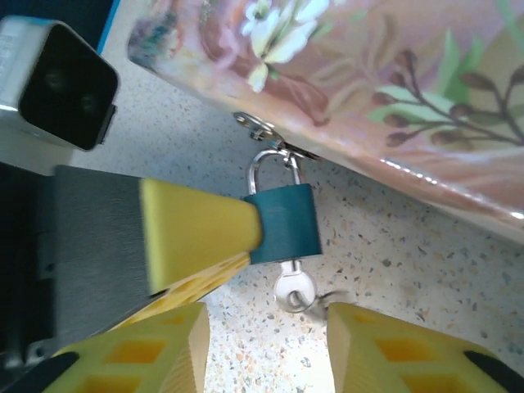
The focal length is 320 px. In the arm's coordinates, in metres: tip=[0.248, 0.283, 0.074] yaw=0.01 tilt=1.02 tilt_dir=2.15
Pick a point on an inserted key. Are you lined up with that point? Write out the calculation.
Inserted key: pixel (292, 291)
Going straight down, the gripper lands at: (299, 318)
Offset right in the image: about -0.002 m
Offset up in the image: about 0.008 m
Image right, in the arm's axes = (cos(yaw), sin(yaw)) = (cos(0.01), sin(0.01)) = (1.000, 0.010)
Image up, in the arm's axes = (-sin(yaw), cos(yaw)) = (-0.010, 1.000)
Move = offset right * image right + offset up * image up = -0.002 * (1.000, 0.010) + 0.008 * (-0.010, 1.000) = (-0.002, 0.008) m
Goal = tip + move = (0.248, 0.283) + (-0.002, 0.008) = (0.246, 0.291) m
Length of the move = sqrt((-0.002)^2 + 0.008^2) = 0.008 m
Lined up (within 0.02 m)? 0.008 < 0.02, so yes
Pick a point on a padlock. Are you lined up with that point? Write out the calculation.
Padlock: pixel (284, 223)
Going straight down, the gripper lands at: (299, 318)
Offset right in the image: about 0.002 m
Offset up in the image: about 0.029 m
Image right, in the arm's axes = (cos(yaw), sin(yaw)) = (cos(0.01), sin(0.01)) = (1.000, 0.010)
Image up, in the arm's axes = (-sin(yaw), cos(yaw)) = (-0.010, 1.000)
Move = offset right * image right + offset up * image up = 0.002 * (1.000, 0.010) + 0.029 * (-0.010, 1.000) = (0.002, 0.029) m
Goal = tip + move = (0.248, 0.283) + (0.002, 0.029) = (0.250, 0.312) m
Length of the move = sqrt(0.002^2 + 0.029^2) = 0.029 m
Lined up (within 0.02 m)? 0.029 >= 0.02, so no
